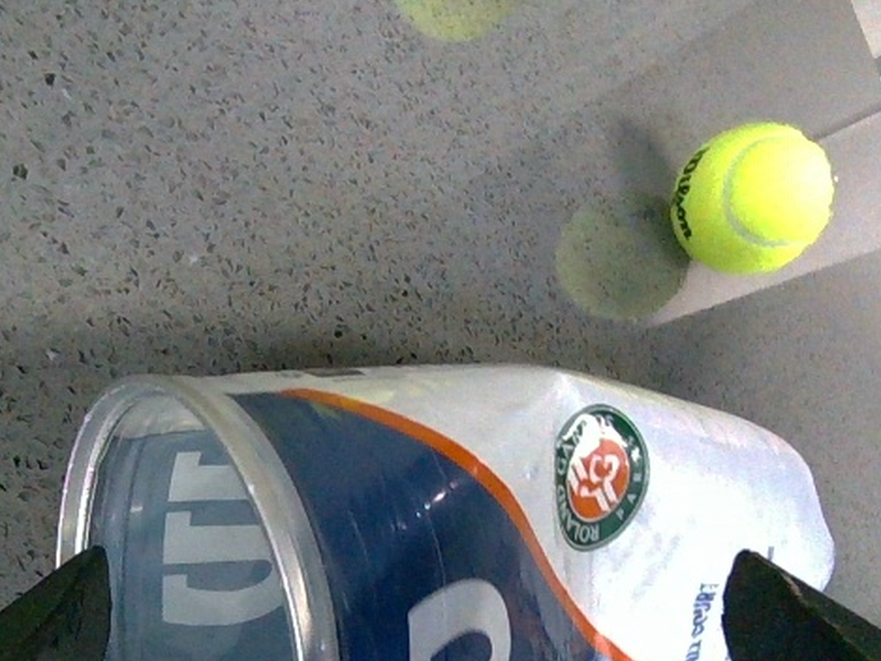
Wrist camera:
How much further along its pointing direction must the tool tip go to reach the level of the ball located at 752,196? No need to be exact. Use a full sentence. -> Along the tool axis, the ball located at 752,196 sits beyond the tool tip by 0.26 m.
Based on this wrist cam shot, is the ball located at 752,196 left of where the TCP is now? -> no
